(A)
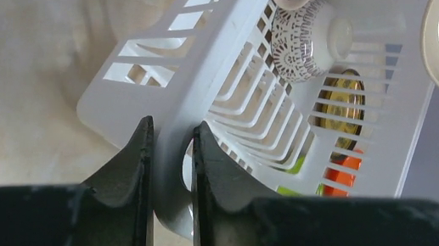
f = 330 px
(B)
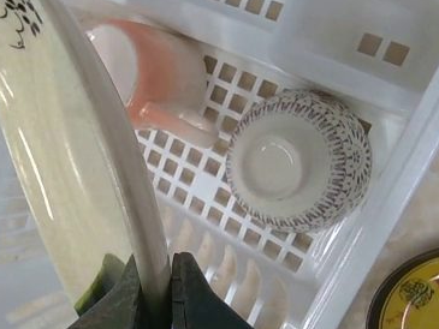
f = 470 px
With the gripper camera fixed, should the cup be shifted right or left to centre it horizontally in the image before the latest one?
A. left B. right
A
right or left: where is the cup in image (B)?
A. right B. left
B
